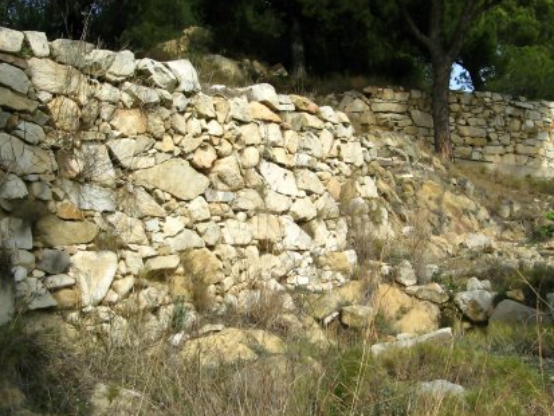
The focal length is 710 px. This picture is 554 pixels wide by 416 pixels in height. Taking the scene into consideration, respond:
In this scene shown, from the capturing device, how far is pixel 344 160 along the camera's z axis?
24.7 ft

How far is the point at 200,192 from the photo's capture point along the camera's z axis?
540 centimetres

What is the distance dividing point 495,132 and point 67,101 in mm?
10014

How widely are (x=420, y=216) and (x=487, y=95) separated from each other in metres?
5.62

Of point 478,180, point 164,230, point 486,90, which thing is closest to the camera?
point 164,230

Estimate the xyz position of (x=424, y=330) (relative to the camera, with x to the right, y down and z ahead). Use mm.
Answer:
(1167, 972, 5628)

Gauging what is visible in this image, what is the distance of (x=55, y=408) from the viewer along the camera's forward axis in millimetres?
3516

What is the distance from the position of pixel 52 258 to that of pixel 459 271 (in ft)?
13.3

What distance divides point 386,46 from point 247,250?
8.16 meters

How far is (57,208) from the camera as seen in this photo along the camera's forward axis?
438 cm

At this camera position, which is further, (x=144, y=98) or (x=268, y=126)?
(x=268, y=126)

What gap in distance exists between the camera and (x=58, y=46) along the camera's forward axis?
4.61 metres

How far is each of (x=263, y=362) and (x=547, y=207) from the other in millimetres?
8531

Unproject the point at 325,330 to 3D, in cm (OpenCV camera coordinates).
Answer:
(36, 92, 527)

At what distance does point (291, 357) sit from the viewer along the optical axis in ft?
13.5

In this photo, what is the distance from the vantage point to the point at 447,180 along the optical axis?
10.5 meters

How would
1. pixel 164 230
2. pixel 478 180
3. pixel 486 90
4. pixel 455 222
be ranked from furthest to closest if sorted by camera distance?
pixel 486 90, pixel 478 180, pixel 455 222, pixel 164 230

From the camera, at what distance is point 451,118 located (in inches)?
506

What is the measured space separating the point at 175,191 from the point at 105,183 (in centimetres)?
61

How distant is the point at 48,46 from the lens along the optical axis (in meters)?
4.59

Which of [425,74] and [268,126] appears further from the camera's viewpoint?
[425,74]

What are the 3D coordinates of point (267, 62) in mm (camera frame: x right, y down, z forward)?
(-167, -2538, 12354)

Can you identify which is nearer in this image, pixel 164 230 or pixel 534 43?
pixel 164 230
